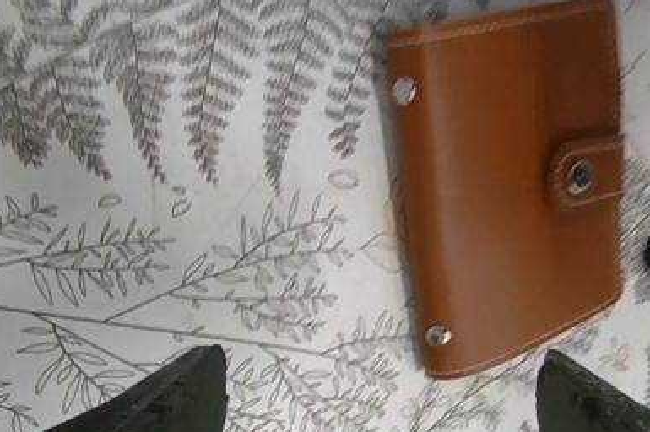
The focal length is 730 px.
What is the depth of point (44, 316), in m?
0.163
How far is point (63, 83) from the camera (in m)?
0.155
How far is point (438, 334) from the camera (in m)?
0.220
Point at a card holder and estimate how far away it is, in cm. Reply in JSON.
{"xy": [505, 78], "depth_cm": 20.4}
